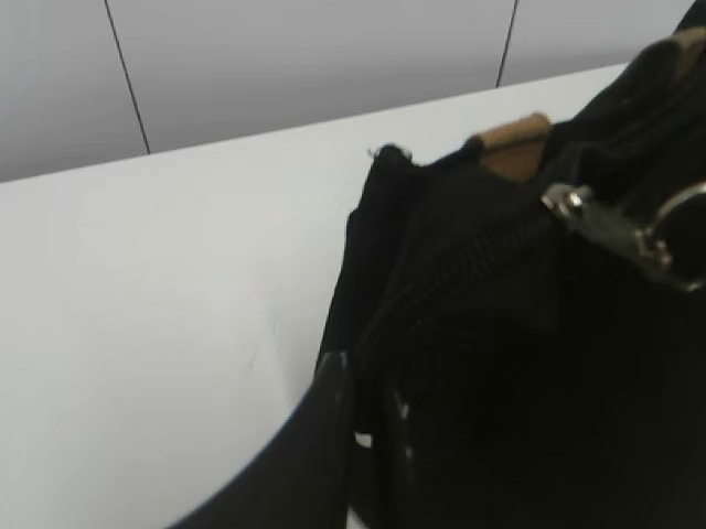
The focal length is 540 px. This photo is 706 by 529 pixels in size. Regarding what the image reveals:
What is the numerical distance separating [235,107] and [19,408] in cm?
31.6

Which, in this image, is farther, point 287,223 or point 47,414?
point 287,223

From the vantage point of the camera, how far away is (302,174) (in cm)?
45.2

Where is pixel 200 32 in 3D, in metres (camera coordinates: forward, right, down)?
(0.458, -0.131, -0.182)

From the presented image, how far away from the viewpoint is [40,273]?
367 mm

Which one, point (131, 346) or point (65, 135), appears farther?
point (65, 135)

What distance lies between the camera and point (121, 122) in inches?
19.02

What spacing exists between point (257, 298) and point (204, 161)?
160 millimetres

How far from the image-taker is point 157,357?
0.325 meters

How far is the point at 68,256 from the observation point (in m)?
0.379

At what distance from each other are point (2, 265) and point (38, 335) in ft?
0.239

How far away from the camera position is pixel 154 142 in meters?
0.508

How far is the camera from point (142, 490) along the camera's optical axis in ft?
0.899

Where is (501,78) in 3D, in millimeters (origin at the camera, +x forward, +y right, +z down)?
(612, 164, -192)

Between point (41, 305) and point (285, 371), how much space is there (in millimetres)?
165

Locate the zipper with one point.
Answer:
(601, 220)

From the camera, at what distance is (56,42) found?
0.421 m
